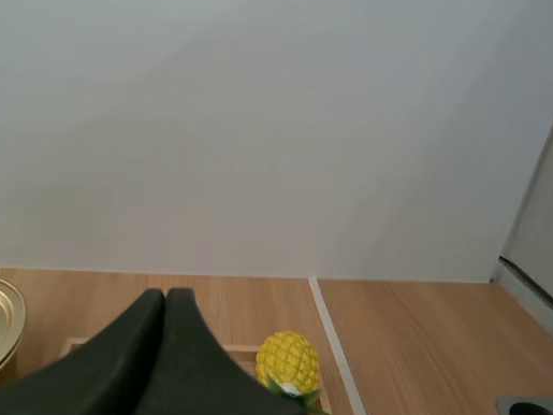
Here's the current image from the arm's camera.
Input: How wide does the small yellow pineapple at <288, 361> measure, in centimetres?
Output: 5.6 cm
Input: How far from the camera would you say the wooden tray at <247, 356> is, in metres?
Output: 0.432 m
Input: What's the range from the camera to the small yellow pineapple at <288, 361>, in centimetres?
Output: 36.8 cm
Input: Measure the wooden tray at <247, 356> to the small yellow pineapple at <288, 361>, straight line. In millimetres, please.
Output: 74 mm
